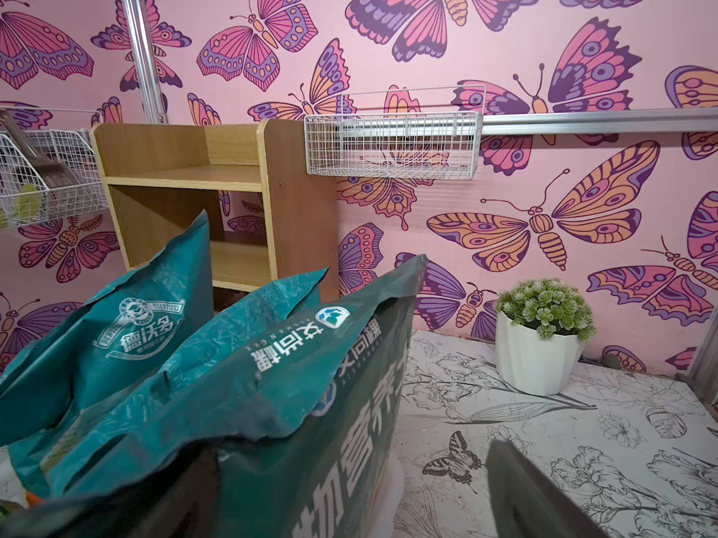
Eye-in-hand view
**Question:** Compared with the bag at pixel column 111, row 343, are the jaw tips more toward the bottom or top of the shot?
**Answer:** The jaw tips are closer to the bottom edge than the bag at pixel column 111, row 343.

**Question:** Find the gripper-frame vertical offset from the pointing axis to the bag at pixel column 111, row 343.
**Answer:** It's 2.2 inches down.

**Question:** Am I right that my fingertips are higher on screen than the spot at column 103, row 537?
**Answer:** Yes.

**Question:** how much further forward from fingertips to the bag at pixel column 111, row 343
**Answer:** Approx. 5.0 inches.

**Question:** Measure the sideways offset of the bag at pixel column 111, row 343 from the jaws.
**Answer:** Should be 7.0 inches left.

